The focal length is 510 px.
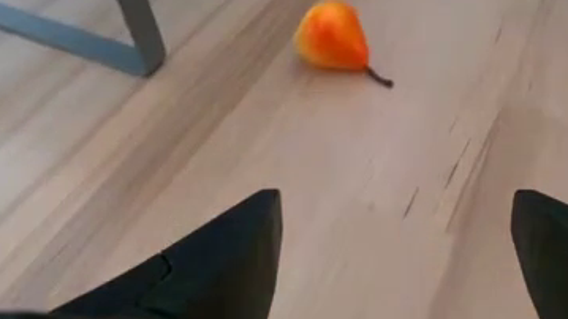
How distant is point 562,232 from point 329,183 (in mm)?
130

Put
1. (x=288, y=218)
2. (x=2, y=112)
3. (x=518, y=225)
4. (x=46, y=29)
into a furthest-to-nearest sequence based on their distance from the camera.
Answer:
1. (x=46, y=29)
2. (x=2, y=112)
3. (x=288, y=218)
4. (x=518, y=225)

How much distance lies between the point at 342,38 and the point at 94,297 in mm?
184

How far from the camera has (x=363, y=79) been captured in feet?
0.789

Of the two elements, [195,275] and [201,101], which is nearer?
[195,275]

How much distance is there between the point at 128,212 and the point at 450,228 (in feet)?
0.409

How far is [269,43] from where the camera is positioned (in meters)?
0.265

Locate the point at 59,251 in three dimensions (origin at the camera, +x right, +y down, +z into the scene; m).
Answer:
(-0.082, 0.034, 0.205)

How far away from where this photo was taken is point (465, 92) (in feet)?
0.746

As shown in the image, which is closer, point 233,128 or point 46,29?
point 233,128

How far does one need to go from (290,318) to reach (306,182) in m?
0.055

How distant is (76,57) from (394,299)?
0.201 metres

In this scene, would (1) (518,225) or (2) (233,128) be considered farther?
(2) (233,128)

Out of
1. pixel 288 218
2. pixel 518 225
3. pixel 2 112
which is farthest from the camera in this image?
pixel 2 112

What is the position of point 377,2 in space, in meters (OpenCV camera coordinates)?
(0.052, -0.087, 0.276)

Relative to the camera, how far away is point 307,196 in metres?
0.205

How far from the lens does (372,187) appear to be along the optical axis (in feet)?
0.668

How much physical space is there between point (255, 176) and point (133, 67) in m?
0.095

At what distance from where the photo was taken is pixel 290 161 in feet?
0.710

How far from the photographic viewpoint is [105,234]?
0.679 ft

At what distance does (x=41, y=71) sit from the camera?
272mm

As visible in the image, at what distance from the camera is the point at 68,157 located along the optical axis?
234 millimetres

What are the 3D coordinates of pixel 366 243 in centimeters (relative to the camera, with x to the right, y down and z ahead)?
(3.1, 3.1, 18.9)
